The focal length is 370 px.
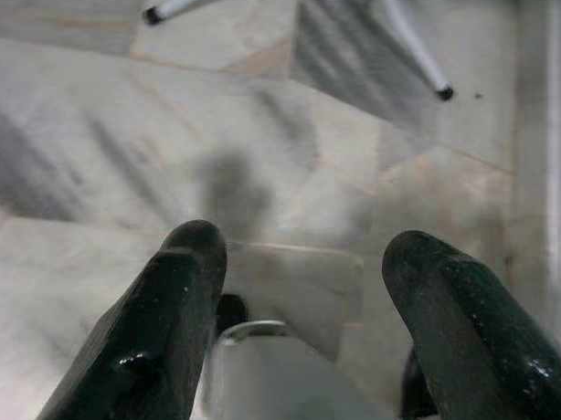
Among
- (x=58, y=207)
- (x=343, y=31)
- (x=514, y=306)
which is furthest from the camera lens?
(x=343, y=31)

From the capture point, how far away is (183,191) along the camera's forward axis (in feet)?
2.084

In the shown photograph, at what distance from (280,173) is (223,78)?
0.205 metres

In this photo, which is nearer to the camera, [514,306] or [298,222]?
[514,306]

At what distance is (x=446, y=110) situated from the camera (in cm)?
77.3

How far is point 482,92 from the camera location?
798 millimetres

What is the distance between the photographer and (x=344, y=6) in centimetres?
75.6

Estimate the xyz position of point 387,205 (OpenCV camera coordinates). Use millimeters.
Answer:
(200, -7, 696)

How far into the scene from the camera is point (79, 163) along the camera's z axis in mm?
619

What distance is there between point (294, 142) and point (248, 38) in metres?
0.222

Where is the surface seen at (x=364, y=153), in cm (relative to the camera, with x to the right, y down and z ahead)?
(15.7, -10.5, 70.1)

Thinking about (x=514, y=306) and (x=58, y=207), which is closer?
(x=514, y=306)

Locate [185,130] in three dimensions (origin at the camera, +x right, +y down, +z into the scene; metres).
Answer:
(-0.166, -0.140, 0.655)

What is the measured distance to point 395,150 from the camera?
721 millimetres

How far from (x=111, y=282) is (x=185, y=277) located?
0.590 meters

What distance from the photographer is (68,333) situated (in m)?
0.568

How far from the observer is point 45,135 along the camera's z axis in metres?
0.622

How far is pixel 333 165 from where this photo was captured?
0.684 m

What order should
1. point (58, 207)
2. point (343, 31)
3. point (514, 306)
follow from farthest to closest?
1. point (343, 31)
2. point (58, 207)
3. point (514, 306)

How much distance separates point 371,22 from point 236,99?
1.103 ft

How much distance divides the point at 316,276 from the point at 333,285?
0.114 feet

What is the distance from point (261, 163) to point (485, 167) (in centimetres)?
47.4

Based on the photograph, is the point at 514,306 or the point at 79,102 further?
the point at 79,102
